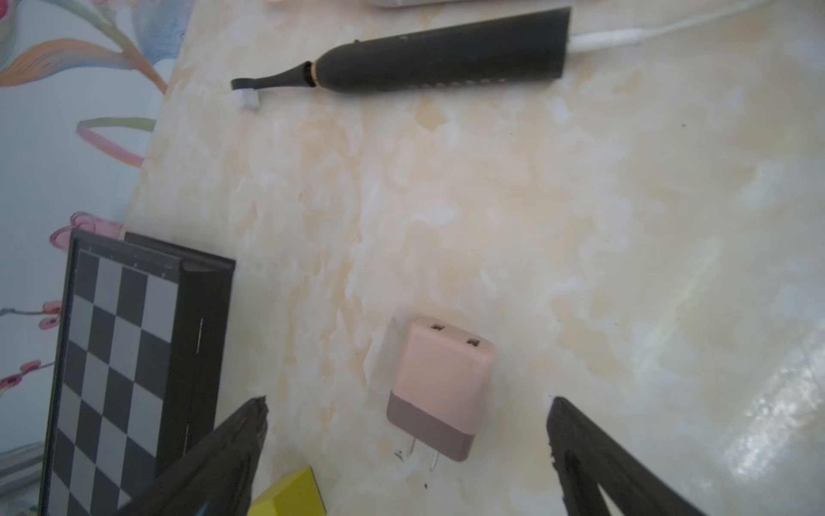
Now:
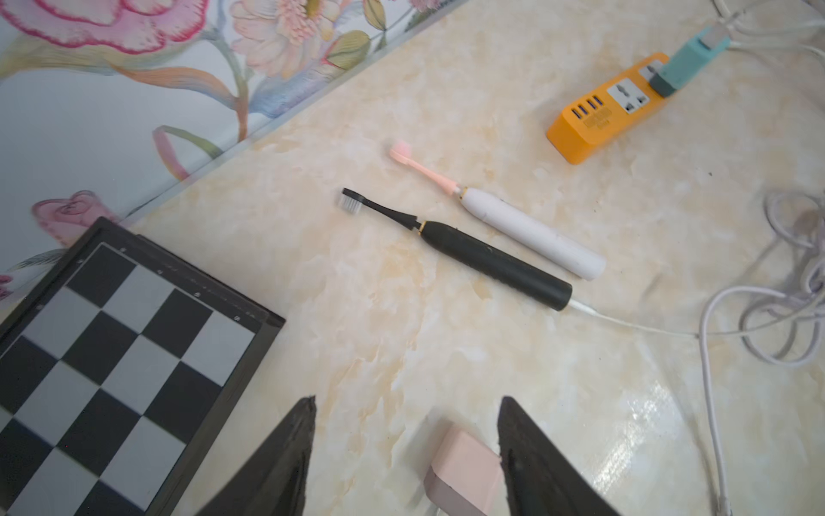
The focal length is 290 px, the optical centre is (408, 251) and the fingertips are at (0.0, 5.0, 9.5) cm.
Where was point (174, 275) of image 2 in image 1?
[119, 255]
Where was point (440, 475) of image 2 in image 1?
[396, 389]
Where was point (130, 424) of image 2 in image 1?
[130, 390]
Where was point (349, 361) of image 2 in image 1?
[298, 281]
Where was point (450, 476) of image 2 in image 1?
[406, 390]
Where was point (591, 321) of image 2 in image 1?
[649, 59]
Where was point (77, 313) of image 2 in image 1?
[85, 312]
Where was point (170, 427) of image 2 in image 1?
[150, 387]
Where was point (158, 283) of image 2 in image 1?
[113, 266]
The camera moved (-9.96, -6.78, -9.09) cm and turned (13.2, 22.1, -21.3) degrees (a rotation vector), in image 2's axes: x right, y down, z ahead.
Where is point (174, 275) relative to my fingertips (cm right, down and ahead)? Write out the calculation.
In image 1: (119, 255)
Lens distortion: small
Corrected for the turn = (119, 255) rotated by (-13.2, -22.1, 21.3) degrees = (-230, 134)
Parallax in x = -230 − 174 = -404 px
Pixels from centre = -230 − 408 = -638 px
Depth = (focal length × move right − pixels from centre × move ahead) ÷ parallax = (290 × (-9.96) − (-638) × (-9.09)) ÷ (-404) = (-2888.4 − 5799.42) ÷ (-404) = -8687.82 ÷ (-404) = 21.5 cm
Right of the camera = (x − centre x) × depth ÷ focal length = (174 − 408) × 21.5 ÷ 290 = -17.3 cm
Down from the camera = (y − centre y) × depth ÷ focal length = (275 − 251) × 21.5 ÷ 290 = 1.8 cm
From the fingertips = (right, down, depth) − fingertips = (-17.3, 1.8, 21.5) − (0.0, 5.0, 9.5) = (-17.3, -3.2, 12.0) cm
Between the fingers? no
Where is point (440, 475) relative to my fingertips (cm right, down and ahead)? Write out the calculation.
In image 1: (396, 389)
Lens distortion: small
Corrected for the turn = (396, 389) rotated by (-13.2, -22.1, 21.3) degrees = (181, 468)
Parallax in x = 181 − 440 = -259 px
Pixels from centre = 181 − 408 = -227 px
Depth = (focal length × move right − pixels from centre × move ahead) ÷ parallax = (290 × (-9.96) − (-227) × (-9.09)) ÷ (-259) = (-2888.4 − 2063.43) ÷ (-259) = -4951.83 ÷ (-259) = 19.1 cm
Right of the camera ≈ 2.1 cm
Down from the camera ≈ 13.8 cm
From the fingertips = (right, down, depth) − fingertips = (2.1, 13.8, 19.1) − (0.0, 5.0, 9.5) = (2.1, 8.8, 9.6) cm
Between the fingers? no
